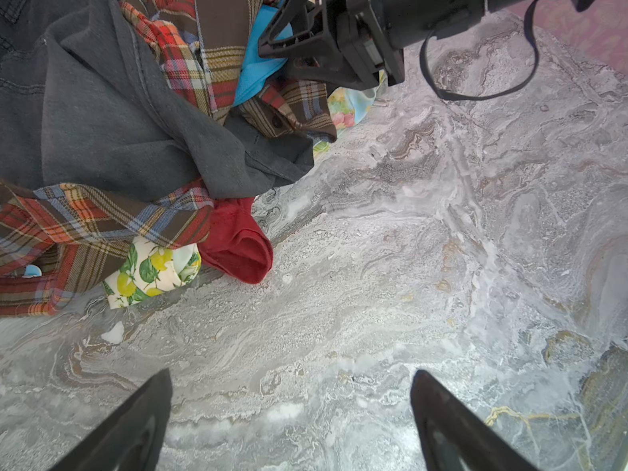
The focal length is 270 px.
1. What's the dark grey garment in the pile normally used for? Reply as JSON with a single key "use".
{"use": "wearing as clothing"}
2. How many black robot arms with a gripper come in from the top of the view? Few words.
Just one.
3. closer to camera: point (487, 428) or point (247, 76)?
Point (487, 428)
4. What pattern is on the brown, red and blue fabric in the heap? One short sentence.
It has a plaid check pattern.
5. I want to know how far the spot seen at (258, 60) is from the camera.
Roughly 23.8 cm
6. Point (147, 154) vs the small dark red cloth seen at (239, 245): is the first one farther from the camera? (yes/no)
No
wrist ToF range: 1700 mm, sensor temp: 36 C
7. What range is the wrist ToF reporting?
1700 mm
